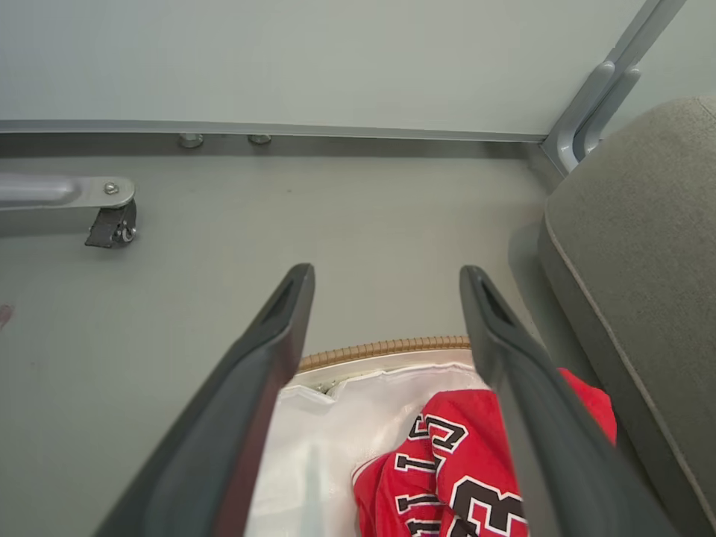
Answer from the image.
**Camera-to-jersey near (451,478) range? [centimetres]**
The depth of the jersey near (451,478) is 28.3 cm.

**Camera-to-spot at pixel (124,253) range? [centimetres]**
The depth of the spot at pixel (124,253) is 47.5 cm.

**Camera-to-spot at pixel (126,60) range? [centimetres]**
The depth of the spot at pixel (126,60) is 42.7 cm.

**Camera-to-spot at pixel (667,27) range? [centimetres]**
The depth of the spot at pixel (667,27) is 54.1 cm.

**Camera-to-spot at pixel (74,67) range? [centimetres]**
The depth of the spot at pixel (74,67) is 42.0 cm.

